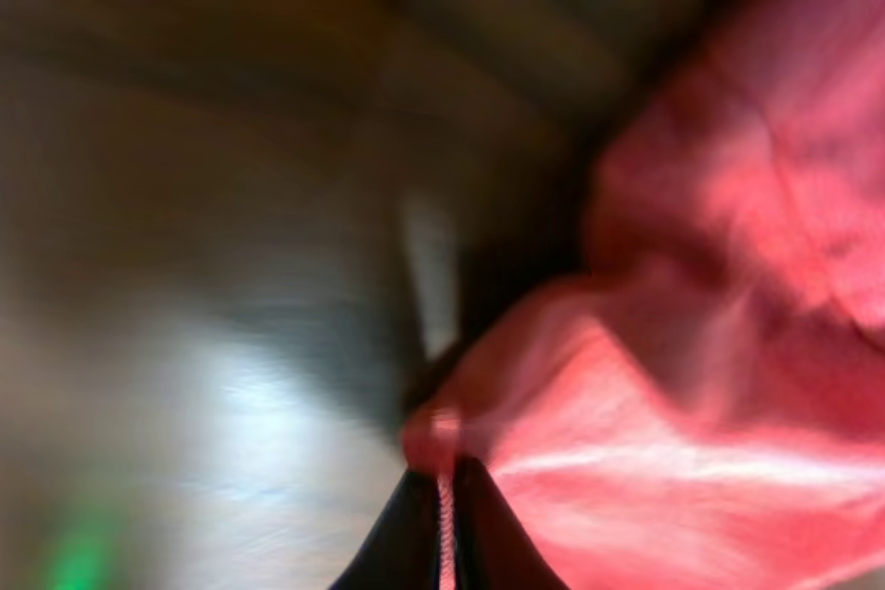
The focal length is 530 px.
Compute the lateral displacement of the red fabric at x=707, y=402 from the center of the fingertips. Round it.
5 cm to the right

